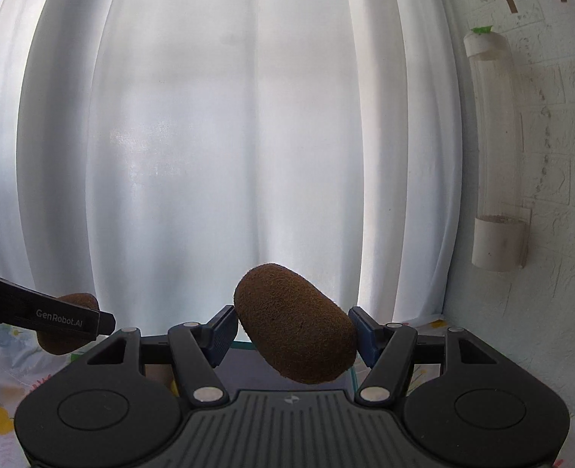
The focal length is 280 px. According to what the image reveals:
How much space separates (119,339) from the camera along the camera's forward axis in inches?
2.97

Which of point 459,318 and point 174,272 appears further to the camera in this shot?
point 459,318

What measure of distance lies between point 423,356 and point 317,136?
1.312ft

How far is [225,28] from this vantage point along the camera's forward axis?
1.194 ft

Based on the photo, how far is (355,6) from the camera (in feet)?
1.241

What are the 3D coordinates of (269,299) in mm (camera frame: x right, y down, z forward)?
(-8, 29, 122)

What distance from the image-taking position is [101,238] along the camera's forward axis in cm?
39.3

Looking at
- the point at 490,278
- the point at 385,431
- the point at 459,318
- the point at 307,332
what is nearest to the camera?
the point at 385,431

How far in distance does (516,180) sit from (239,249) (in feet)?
1.592

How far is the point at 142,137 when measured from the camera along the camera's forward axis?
0.380 m

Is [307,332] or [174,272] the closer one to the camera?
[307,332]

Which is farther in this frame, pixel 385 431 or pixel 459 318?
pixel 459 318

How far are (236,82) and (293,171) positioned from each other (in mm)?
171

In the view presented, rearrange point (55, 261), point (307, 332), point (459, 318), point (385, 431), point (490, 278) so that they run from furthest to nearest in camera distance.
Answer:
1. point (459, 318)
2. point (490, 278)
3. point (55, 261)
4. point (307, 332)
5. point (385, 431)

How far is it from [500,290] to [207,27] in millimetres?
694

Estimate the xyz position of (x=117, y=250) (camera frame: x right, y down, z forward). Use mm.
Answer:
(-283, 26, 409)

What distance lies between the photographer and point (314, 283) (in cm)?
50.0

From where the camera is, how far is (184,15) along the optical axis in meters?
0.343

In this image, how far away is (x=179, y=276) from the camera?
0.454 m

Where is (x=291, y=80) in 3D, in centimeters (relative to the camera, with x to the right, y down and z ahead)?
(0.5, -24.2, 40.1)

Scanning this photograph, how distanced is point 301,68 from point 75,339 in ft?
1.475

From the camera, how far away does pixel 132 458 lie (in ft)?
0.104

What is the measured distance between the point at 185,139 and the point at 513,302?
0.627 m
